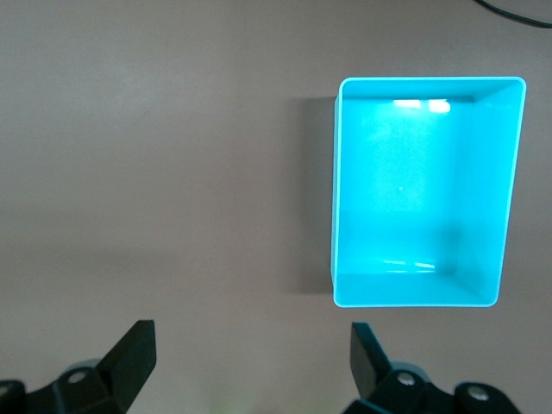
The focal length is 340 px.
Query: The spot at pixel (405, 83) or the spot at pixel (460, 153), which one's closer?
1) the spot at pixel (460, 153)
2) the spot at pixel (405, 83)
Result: 2
